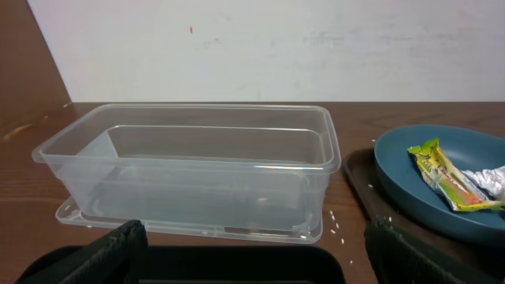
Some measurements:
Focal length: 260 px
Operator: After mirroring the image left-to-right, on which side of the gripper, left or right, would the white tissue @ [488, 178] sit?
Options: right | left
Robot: left
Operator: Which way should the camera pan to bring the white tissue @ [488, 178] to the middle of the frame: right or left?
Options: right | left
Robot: right
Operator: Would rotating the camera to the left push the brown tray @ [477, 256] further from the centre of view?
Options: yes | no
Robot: yes
